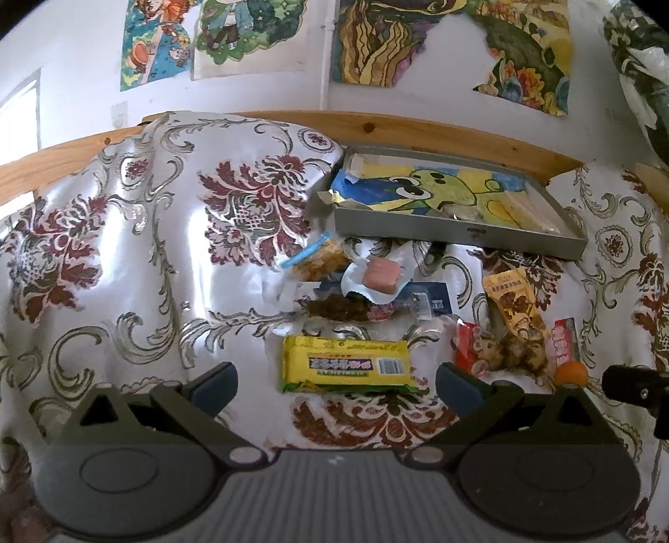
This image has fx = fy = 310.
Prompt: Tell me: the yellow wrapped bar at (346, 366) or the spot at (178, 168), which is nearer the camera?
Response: The yellow wrapped bar at (346, 366).

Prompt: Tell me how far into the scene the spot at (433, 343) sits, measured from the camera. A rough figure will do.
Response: ~28 centimeters.

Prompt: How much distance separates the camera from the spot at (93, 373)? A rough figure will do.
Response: ~17 centimeters.

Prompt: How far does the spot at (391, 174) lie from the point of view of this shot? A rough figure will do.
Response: ~51 centimeters.

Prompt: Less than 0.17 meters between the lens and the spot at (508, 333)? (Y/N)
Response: N.

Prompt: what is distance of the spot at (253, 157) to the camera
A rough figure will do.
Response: ~38 centimeters.

